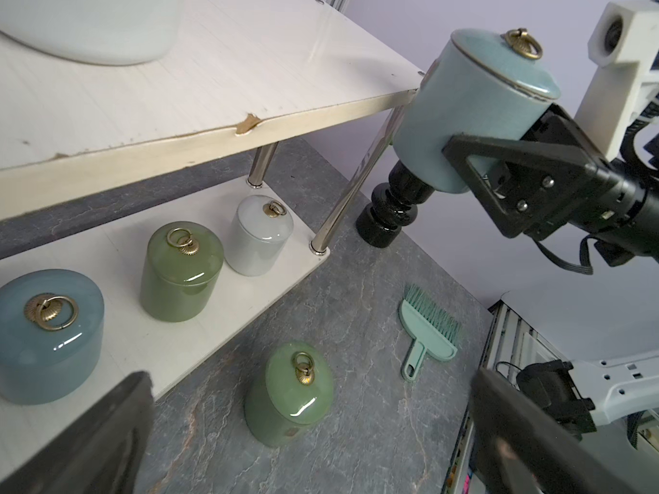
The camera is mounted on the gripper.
Sweeping the gripper from the image's left edge toward its right edge, which object does it meet first, the pale blue canister located at x=41, y=318 or the white canister located at x=263, y=222?
the pale blue canister

Would a gripper nudging the pale blue canister located at x=41, y=318 straight to the image's vertical midline push it right or left?
right

